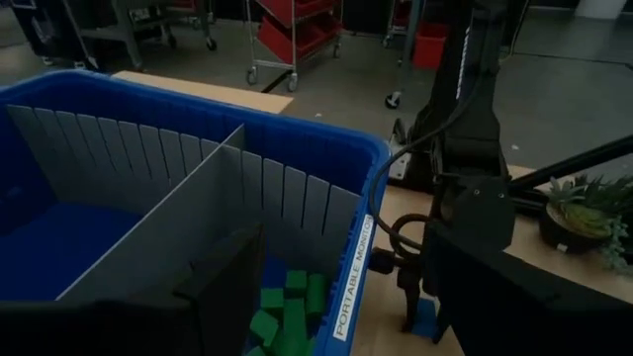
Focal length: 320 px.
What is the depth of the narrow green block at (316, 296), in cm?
45.4
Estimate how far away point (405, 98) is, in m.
2.840
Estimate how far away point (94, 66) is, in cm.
327.7
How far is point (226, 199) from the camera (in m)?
0.473
